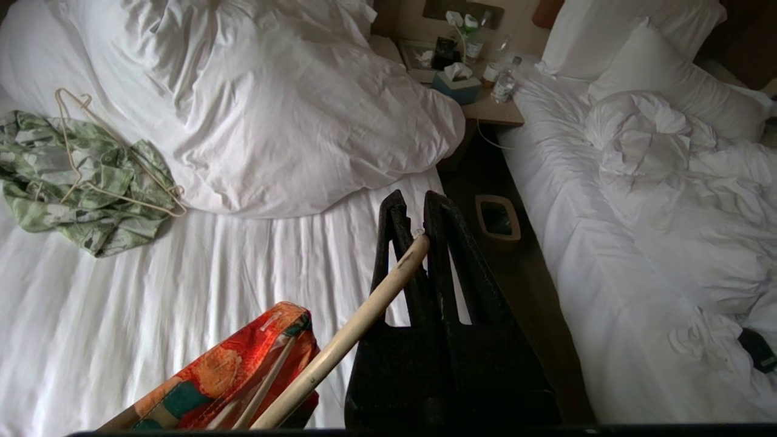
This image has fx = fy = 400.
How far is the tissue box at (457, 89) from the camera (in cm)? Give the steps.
True size: about 18.8 cm
Edges: (431, 84), (478, 93)
Apparent size = sqrt((478 - 431)^2 + (93 - 84)^2) = 48 px
Depth = focal length * true size / apparent size = 400 * 18.8 / 48 = 156.7 cm
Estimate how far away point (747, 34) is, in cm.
186.8
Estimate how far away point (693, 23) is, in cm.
165.9
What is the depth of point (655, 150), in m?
1.296
